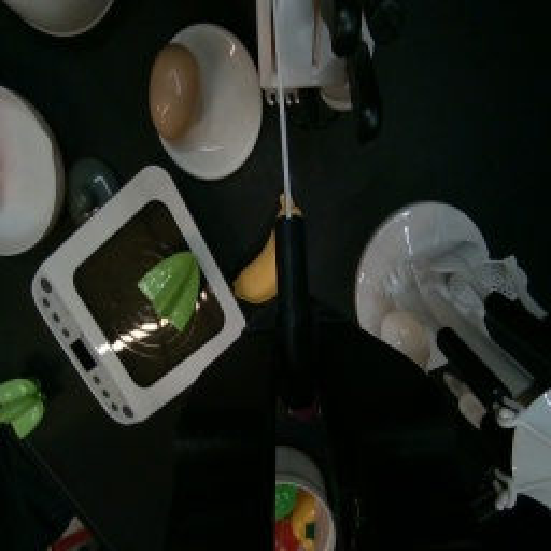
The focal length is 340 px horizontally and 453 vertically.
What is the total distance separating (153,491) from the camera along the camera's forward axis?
16.20 inches

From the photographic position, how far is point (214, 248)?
345mm

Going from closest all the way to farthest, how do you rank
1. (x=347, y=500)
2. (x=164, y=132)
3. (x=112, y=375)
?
(x=347, y=500) → (x=164, y=132) → (x=112, y=375)

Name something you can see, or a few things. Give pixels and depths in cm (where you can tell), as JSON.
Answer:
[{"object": "green leaf", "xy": [177, 289], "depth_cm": 28.8}, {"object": "black handle", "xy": [285, 218]}]

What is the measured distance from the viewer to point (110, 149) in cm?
32.5

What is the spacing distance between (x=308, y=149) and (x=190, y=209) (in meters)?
0.124

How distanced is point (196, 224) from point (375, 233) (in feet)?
0.571

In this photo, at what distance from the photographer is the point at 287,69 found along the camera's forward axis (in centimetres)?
21.3

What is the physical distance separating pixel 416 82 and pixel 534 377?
0.217 m

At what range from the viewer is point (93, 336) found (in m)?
0.334

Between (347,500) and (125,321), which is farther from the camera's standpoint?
(125,321)

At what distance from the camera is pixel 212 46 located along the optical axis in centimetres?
29.5

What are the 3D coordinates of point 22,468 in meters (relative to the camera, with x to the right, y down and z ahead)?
(-0.406, 0.232, 0.534)

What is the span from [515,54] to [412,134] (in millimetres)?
103

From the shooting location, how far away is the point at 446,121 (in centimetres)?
31.8

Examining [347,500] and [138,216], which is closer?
[347,500]

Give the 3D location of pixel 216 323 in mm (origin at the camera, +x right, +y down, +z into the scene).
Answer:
(-59, 37, 331)

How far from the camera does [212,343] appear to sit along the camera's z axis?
0.335 m
